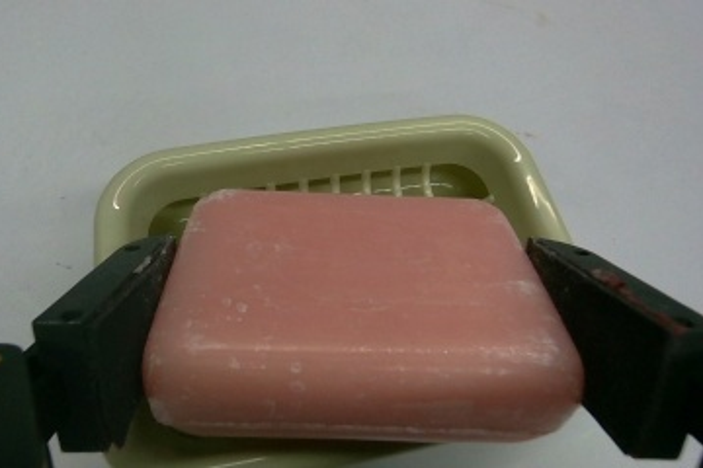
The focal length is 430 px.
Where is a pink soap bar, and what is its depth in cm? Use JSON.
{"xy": [360, 324], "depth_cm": 6.9}
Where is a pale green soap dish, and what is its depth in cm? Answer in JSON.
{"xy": [440, 156], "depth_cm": 12.9}
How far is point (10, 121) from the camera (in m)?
0.155
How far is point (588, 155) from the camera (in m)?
0.164
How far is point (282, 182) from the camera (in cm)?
12.5
